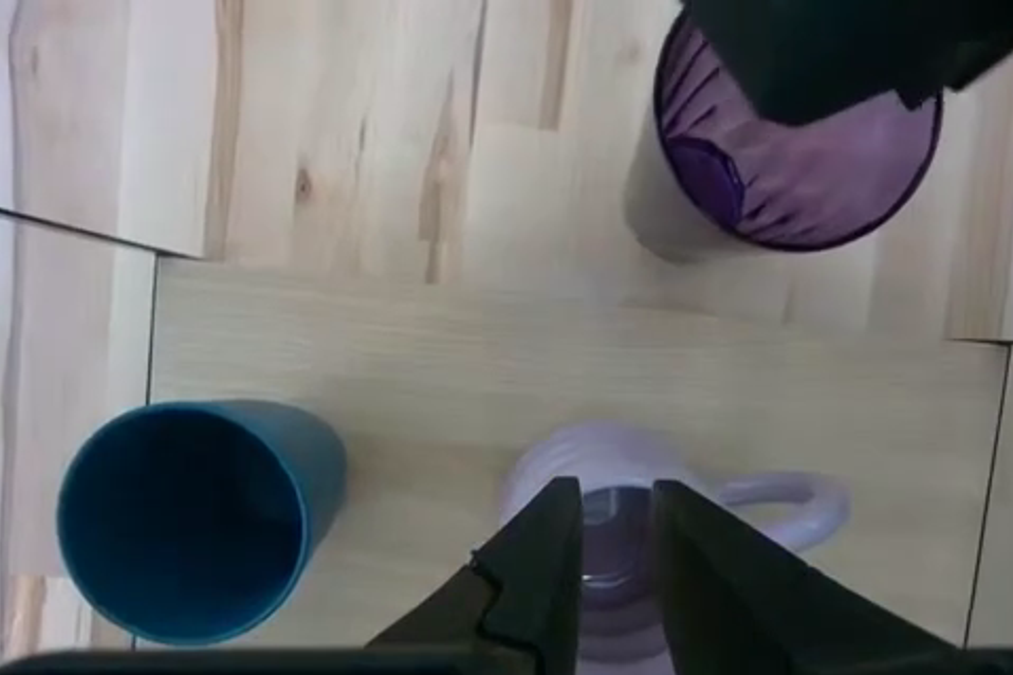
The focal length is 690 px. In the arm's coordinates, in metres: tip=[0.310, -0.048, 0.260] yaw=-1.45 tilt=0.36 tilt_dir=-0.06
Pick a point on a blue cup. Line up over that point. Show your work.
Blue cup: pixel (191, 519)
Going straight down, the gripper lands at: (548, 431)
Error right in the picture ≈ -0.147 m
Error up in the picture ≈ -0.033 m
Picture right, in the arm's axes = (cos(yaw), sin(yaw)) = (cos(-1.45), sin(-1.45)) = (0.121, -0.993)
Picture up, in the arm's axes = (-sin(yaw), cos(yaw)) = (0.993, 0.121)
Move = error right × picture right + error up × picture up = -0.147 × (0.121, -0.993) + (-0.033) × (0.993, 0.121) = (-0.051, 0.142) m
Target = tip + move = (0.310, -0.048) + (-0.051, 0.142) = (0.259, 0.094) m
Length of the move = √((-0.051)² + 0.142²) = 0.151 m
Lined up to begin with (within 0.02 m)? 0.151 ≥ 0.02, so no
